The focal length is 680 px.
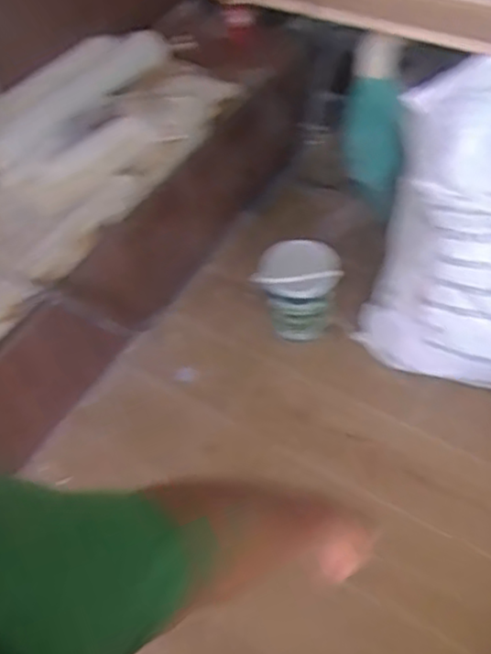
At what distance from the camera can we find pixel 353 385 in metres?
1.66

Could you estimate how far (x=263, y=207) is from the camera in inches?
79.52

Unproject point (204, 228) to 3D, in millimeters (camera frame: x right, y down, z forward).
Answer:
(-114, -277, 1937)

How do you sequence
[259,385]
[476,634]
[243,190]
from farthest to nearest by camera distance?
[243,190] → [259,385] → [476,634]

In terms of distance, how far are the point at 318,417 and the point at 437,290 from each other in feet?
1.42

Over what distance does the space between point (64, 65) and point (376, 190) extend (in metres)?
0.86

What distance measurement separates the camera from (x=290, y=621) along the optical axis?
4.597 ft

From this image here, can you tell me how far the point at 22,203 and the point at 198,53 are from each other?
0.66 metres

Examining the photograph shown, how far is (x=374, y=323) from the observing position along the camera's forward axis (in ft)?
5.30

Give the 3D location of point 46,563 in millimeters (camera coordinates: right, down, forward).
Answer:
(-87, 103, 299)

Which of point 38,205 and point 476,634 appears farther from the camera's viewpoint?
point 38,205

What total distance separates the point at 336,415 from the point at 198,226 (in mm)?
663

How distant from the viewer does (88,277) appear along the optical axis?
5.016ft

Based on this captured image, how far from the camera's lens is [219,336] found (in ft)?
5.74

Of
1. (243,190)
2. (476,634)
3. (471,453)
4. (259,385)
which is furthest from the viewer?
(243,190)

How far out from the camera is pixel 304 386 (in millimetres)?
1690

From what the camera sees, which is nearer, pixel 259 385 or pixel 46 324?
pixel 46 324

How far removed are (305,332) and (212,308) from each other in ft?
0.81

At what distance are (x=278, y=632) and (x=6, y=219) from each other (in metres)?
1.08

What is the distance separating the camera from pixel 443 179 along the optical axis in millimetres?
1372

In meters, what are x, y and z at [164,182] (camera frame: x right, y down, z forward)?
(-0.198, -0.354, 1.698)

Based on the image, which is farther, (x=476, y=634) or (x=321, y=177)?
(x=321, y=177)

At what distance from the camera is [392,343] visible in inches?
63.28
